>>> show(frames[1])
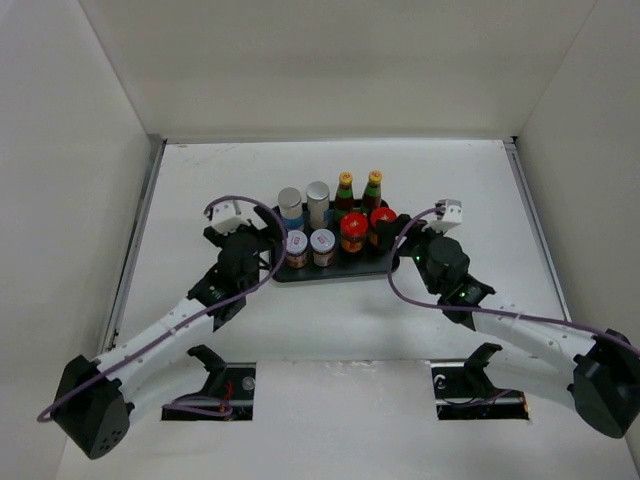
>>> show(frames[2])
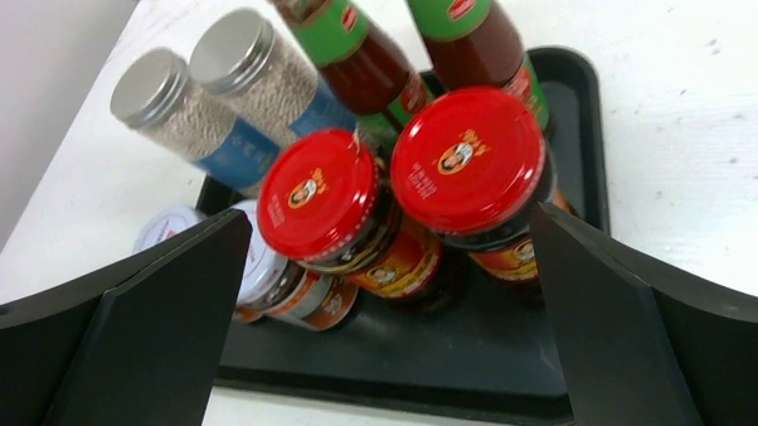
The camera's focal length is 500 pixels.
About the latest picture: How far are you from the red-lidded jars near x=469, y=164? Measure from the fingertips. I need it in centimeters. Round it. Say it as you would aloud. Six centimetres
